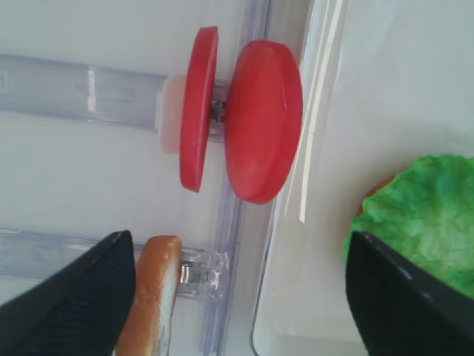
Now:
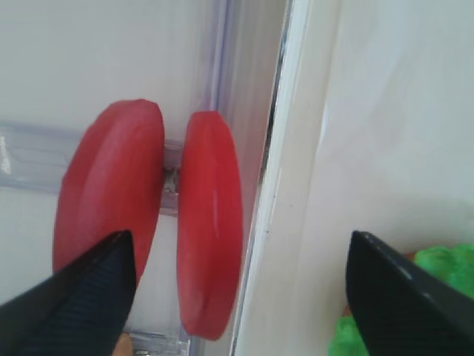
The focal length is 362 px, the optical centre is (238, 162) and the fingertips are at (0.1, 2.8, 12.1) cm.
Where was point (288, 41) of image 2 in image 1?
out of view
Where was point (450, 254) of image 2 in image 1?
[437, 160]
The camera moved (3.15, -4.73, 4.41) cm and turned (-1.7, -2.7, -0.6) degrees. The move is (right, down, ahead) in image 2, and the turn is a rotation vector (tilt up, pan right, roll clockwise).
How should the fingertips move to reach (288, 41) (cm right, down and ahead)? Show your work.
In image 1: out of view, so can't triangulate
Estimated depth ≈ 16.4 cm
Right of the camera = (x − centre x) × depth / focal length = (288 − 238) × 16.4 / 362 = 2.3 cm
Down from the camera = (y − centre y) × depth / focal length = (41 − 162) × 16.4 / 362 = -5.5 cm
From the fingertips = (right, down, depth) − fingertips = (2.3, -5.5, 16.4) − (0.1, 2.8, 12.1) = (2.2, -8.3, 4.3) cm
Is that point where the fingertips would close? no
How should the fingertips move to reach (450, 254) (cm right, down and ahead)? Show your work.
In image 1: (437, 160)
Lens distortion: small
Corrected for the turn = (437, 160) rotated by (1.7, 2.7, 0.6) degrees = (460, 151)
Parallax in y = 151 − 254 = -103 px
Pixels from centre = 151 − 162 = -11 px
Depth = (focal length × move down − pixels from centre × move ahead) / parallax = (362 × (-4.73) − (-11) × 4.41) / (-103) = (-1712.26 − (-48.51)) / (-103) = -1663.75 / (-103) = 16.2 cm
Right of the camera = (x − centre x) × depth / focal length = (450 − 238) × 16.2 / 362 = 9.5 cm
Down from the camera = (y − centre y) × depth / focal length = (254 − 162) × 16.2 / 362 = 4.1 cm
From the fingertips = (right, down, depth) − fingertips = (9.5, 4.1, 16.2) − (0.1, 2.8, 12.1) = (9.4, 1.3, 4.1) cm
Is that point where the fingertips would close? no
